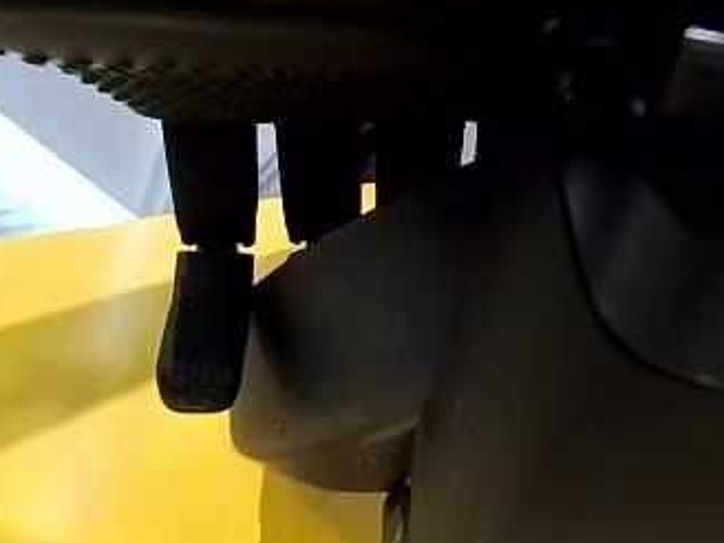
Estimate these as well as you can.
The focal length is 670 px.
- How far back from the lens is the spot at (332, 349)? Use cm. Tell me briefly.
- Roughly 9.8 centimeters from the viewpoint.
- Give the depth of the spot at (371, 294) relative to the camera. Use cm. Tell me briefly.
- About 8.9 centimeters from the camera.
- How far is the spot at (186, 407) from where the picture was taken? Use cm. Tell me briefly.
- 11.9 centimeters or so.
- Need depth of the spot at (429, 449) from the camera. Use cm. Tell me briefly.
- Maybe 7.4 centimeters.
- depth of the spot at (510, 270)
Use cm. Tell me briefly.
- Maybe 5.6 centimeters.
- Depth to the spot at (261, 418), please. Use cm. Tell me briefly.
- 12.2 centimeters, roughly.
